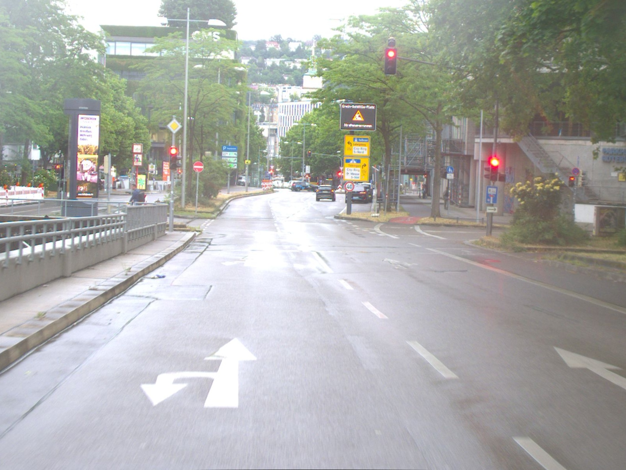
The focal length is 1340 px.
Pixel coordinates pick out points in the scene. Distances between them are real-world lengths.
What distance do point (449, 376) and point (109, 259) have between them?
16.4 m

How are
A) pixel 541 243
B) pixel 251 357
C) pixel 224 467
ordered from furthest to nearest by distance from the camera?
pixel 541 243 > pixel 251 357 > pixel 224 467

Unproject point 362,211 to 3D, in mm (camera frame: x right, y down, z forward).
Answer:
(2797, -1305, 76255)

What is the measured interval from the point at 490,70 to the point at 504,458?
35479 millimetres

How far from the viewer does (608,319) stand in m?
17.7

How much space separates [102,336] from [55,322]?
0.54 m

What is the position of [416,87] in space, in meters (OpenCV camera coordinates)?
(5.26, -7.41, 68.05)

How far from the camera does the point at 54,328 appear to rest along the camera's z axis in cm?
1407

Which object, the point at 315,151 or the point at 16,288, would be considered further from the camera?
the point at 315,151

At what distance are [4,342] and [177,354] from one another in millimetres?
1630

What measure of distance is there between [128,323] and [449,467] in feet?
28.9

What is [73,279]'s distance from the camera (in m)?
20.5

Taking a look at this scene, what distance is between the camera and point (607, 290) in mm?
23521

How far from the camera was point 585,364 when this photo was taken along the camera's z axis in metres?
12.8

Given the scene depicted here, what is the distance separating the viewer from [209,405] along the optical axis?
9.52m

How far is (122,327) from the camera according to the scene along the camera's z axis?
15.3m

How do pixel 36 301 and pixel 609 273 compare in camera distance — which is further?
pixel 609 273

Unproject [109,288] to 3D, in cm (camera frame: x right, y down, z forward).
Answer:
(-294, 76, 1935)

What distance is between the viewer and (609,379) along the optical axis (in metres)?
11.7

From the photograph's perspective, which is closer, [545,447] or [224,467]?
[224,467]

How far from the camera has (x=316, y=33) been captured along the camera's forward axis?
256 feet

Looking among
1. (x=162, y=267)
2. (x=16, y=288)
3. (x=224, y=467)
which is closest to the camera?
(x=224, y=467)

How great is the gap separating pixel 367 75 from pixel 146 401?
6241 cm
